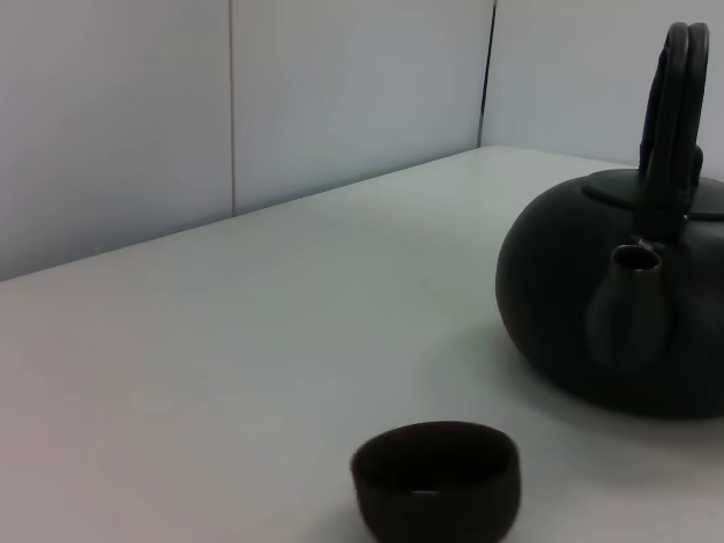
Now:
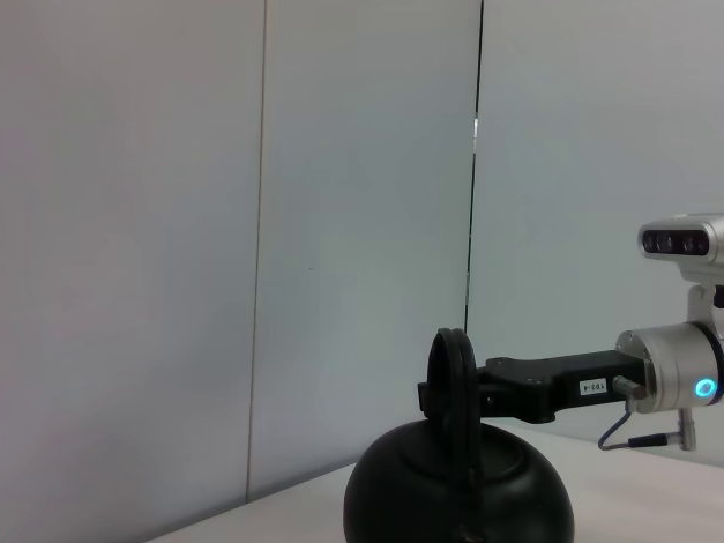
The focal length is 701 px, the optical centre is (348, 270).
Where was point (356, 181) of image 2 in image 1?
out of view
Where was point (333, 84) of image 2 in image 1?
out of view
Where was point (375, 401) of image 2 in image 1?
[382, 114]
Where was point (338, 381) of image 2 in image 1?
[339, 85]
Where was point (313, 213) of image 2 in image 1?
out of view
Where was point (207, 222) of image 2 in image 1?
out of view
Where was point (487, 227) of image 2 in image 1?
out of view
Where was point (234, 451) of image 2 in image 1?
[215, 156]
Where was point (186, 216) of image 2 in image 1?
out of view
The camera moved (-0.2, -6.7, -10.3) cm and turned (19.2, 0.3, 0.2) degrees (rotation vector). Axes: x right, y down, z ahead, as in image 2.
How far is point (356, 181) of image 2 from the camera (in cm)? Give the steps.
In image 1: out of view, so can't triangulate
Depth by eye ≈ 74.6 cm
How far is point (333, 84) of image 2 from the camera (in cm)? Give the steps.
In image 1: out of view, so can't triangulate
Depth by eye ≈ 70.4 cm
